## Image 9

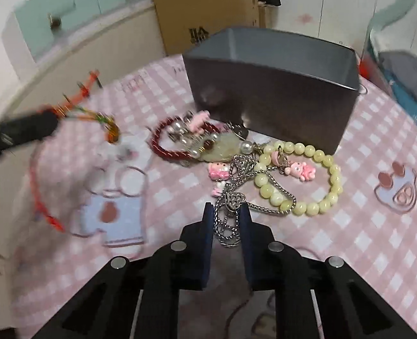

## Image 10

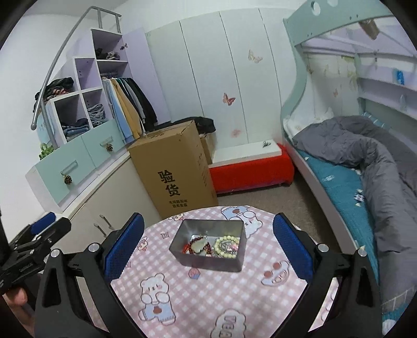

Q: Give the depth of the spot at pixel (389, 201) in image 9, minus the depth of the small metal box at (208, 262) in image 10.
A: -168 millimeters
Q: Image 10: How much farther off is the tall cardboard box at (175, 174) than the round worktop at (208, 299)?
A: 831 millimeters
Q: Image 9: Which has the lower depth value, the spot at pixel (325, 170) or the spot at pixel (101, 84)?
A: the spot at pixel (325, 170)
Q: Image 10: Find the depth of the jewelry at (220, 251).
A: 320 millimeters
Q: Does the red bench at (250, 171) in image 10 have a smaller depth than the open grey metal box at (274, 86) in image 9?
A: no
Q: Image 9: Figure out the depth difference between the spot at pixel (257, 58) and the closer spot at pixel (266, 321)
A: 112 millimeters
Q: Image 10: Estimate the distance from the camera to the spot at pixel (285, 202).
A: 1284 millimeters
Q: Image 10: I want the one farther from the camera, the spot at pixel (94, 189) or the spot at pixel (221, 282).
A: the spot at pixel (94, 189)
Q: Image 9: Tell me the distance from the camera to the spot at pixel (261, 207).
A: 130 millimeters
